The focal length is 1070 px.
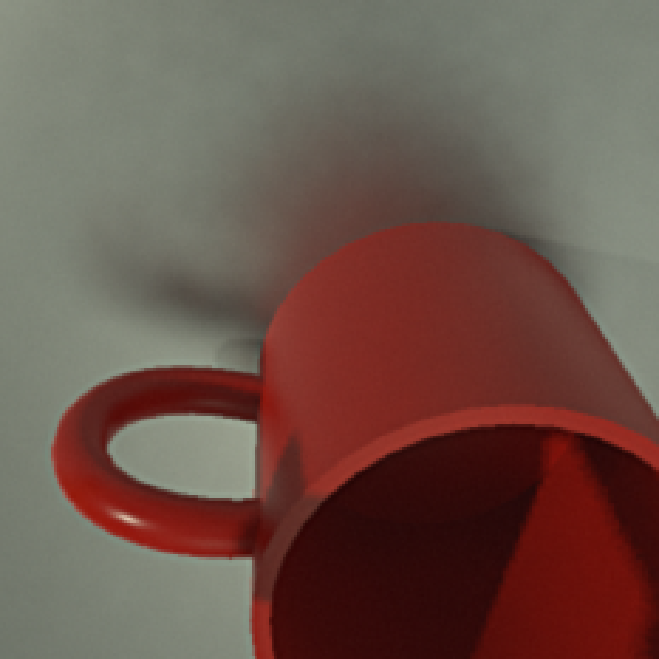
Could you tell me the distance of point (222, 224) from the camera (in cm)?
22.1

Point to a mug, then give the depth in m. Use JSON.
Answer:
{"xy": [445, 547], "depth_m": 0.242}

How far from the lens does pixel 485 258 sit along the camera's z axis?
206mm

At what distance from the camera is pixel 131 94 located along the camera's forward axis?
209mm

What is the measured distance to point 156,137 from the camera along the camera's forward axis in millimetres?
213

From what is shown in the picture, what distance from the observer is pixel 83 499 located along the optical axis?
0.570 ft

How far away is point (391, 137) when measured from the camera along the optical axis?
0.215 m
